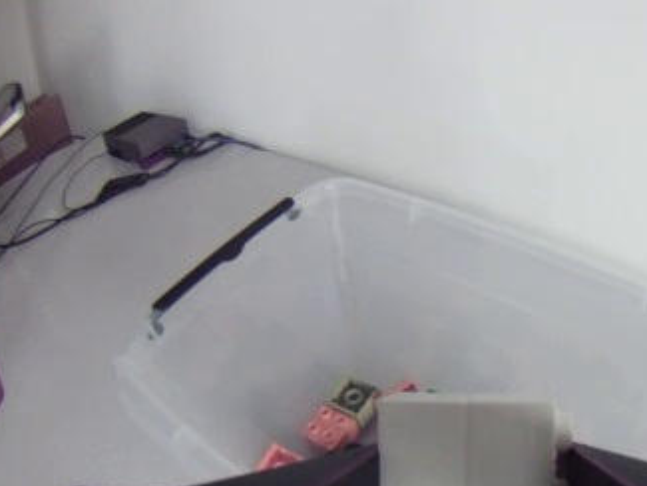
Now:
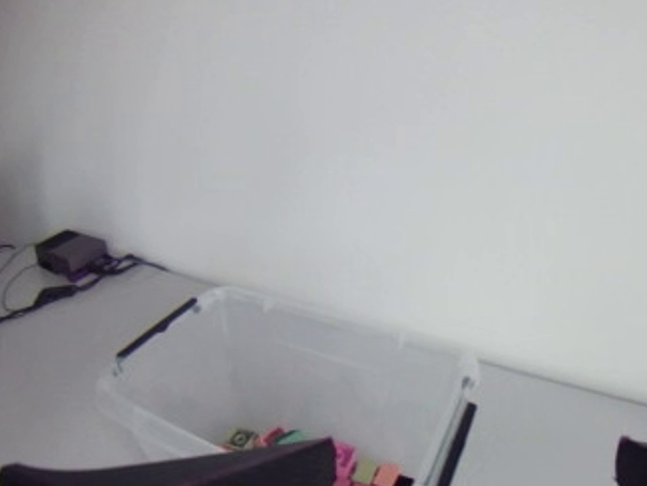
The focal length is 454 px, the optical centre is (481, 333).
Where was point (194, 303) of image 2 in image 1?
[289, 206]
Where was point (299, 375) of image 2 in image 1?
[456, 320]
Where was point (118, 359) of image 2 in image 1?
[155, 313]
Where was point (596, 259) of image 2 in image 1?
out of view
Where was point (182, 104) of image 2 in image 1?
out of view
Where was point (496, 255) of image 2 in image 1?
out of view
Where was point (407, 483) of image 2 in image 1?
hidden
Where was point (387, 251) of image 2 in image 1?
[563, 139]
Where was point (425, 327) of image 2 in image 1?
[601, 242]
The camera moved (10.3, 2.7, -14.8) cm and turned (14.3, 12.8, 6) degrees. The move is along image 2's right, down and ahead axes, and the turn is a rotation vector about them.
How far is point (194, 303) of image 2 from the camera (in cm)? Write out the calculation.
In image 1: (289, 206)
Lens distortion: too large to triangulate
Estimated depth ≈ 36.9 cm
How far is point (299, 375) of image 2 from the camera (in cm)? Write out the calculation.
In image 1: (456, 320)
Lens distortion: too large to triangulate
Estimated depth ≈ 42.3 cm
